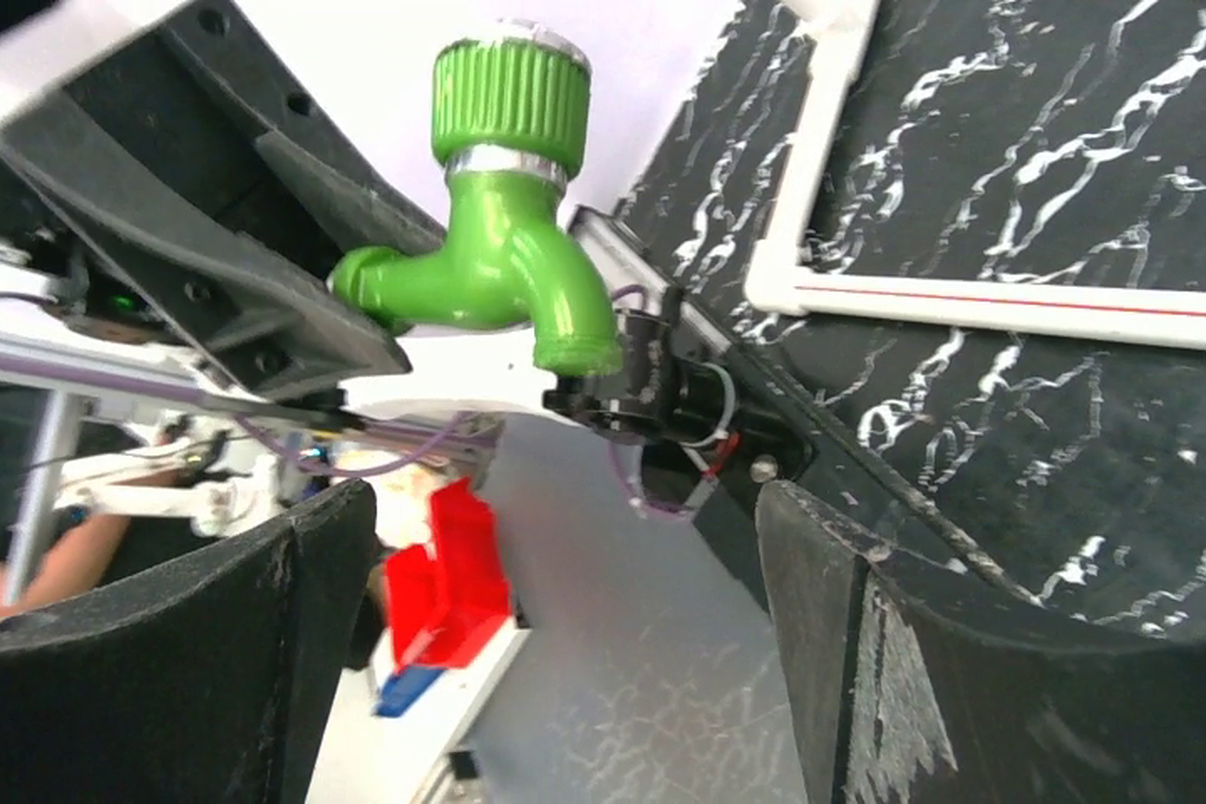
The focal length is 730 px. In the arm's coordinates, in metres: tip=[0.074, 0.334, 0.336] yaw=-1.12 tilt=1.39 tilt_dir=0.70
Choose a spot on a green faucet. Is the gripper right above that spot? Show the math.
Green faucet: pixel (510, 275)
Where the gripper would land: (1143, 603)
Error right in the picture ~ -0.004 m
Error up in the picture ~ 0.050 m
Picture right, in the arm's axes = (cos(yaw), sin(yaw)) = (cos(-1.12), sin(-1.12)) = (0.436, -0.900)
Picture up, in the arm's axes = (-sin(yaw), cos(yaw)) = (0.900, 0.436)
Move = error right * picture right + error up * picture up = -0.004 * (0.436, -0.900) + 0.050 * (0.900, 0.436) = (0.043, 0.025) m
Target = tip + move = (0.074, 0.334) + (0.043, 0.025) = (0.117, 0.359) m
Length of the move = sqrt(0.043**2 + 0.025**2) = 0.050 m
Lined up (within 0.02 m)? 0.050 >= 0.02, so no
